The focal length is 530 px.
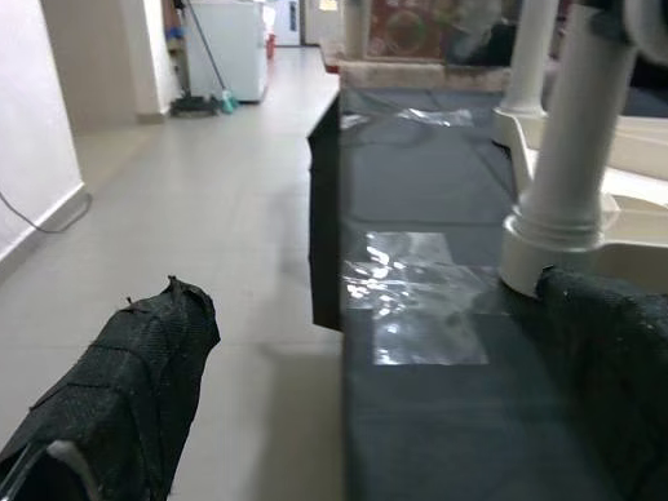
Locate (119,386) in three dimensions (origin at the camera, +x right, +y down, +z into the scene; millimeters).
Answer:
(-28, 17, 67)

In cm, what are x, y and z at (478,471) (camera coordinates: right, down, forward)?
(5.7, 8.7, 20.5)

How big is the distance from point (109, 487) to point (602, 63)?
0.905ft

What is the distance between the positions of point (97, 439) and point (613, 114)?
286mm

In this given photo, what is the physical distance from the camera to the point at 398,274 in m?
0.34

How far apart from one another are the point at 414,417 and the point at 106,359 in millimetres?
182

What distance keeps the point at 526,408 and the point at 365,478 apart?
0.08 m

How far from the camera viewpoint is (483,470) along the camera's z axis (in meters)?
0.20

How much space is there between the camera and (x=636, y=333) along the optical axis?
0.244 ft

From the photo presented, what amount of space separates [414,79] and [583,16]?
97.1cm

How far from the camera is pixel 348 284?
0.33 metres

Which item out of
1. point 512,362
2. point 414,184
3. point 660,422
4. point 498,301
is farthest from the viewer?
point 414,184

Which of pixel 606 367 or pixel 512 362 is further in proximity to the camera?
pixel 512 362

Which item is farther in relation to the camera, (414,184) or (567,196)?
(414,184)

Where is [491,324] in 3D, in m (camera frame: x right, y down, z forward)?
(0.088, 0.042, 0.294)

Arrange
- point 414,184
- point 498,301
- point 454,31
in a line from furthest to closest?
point 454,31 > point 414,184 > point 498,301

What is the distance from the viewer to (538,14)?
21.82 inches

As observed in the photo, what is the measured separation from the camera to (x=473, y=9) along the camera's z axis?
1.16 metres

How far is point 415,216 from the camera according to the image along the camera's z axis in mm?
425

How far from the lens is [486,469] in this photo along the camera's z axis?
8.09 inches

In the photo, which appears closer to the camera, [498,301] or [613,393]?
[613,393]

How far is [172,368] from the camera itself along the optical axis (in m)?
0.08

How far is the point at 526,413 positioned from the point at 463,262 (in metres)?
0.14
